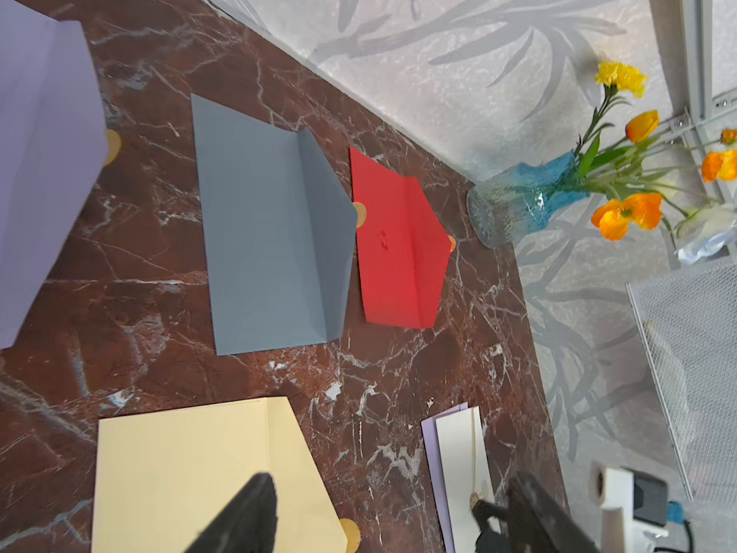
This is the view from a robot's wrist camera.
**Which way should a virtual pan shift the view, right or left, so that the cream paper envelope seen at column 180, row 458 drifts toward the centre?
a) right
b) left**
b

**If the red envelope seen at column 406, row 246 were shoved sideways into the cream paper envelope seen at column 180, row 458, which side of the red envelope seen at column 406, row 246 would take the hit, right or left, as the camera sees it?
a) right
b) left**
b

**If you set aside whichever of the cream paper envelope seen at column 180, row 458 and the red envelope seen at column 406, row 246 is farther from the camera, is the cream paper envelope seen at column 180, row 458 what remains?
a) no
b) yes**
b

